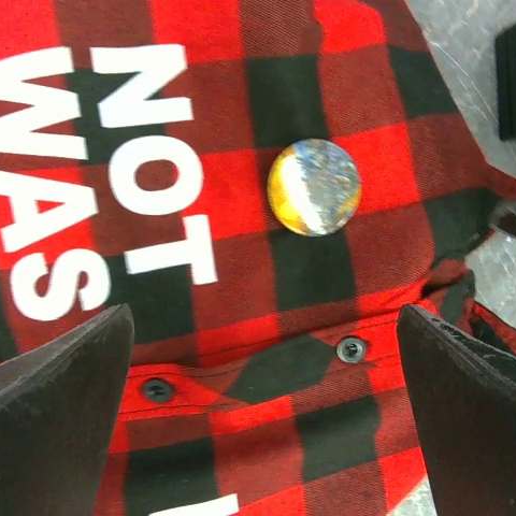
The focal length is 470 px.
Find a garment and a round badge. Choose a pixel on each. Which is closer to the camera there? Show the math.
Garment: pixel (5, 212), depth ≈ 18.3 cm
Round badge: pixel (315, 182), depth ≈ 20.7 cm
Comparison: 18.3 < 20.7
Closer: garment
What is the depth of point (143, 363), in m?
0.196
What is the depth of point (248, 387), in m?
0.196
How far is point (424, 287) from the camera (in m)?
0.219
